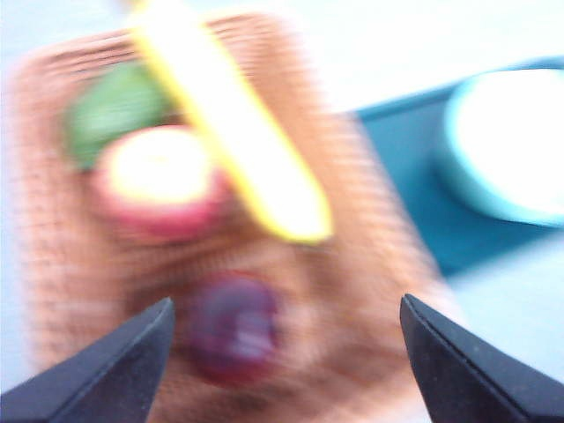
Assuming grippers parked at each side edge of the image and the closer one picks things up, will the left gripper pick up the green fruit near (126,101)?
yes
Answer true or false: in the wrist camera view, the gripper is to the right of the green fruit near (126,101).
true
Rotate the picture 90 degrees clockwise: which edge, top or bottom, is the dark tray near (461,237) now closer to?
bottom
